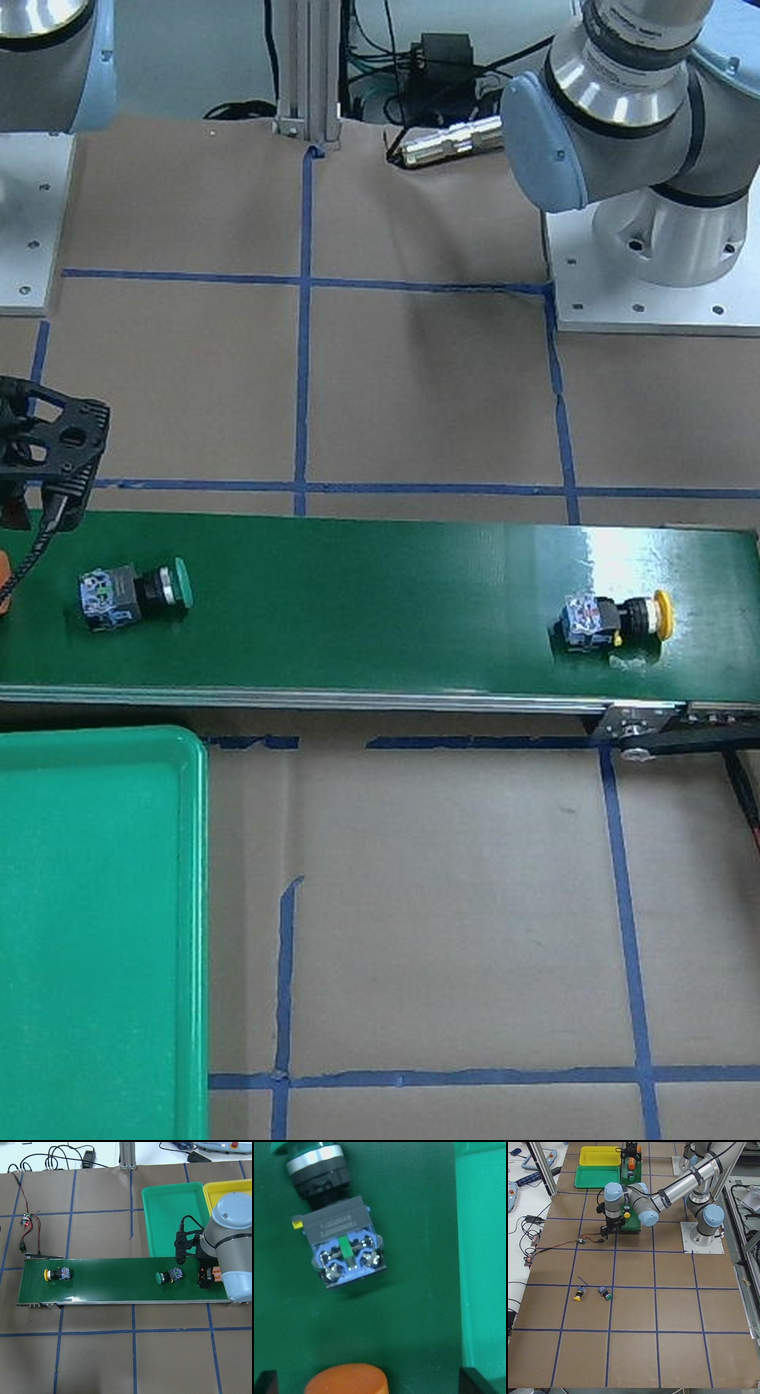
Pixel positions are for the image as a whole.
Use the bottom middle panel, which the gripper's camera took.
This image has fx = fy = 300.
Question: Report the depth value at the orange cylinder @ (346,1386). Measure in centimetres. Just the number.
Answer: 15.7

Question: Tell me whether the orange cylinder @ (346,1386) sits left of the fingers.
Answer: Yes

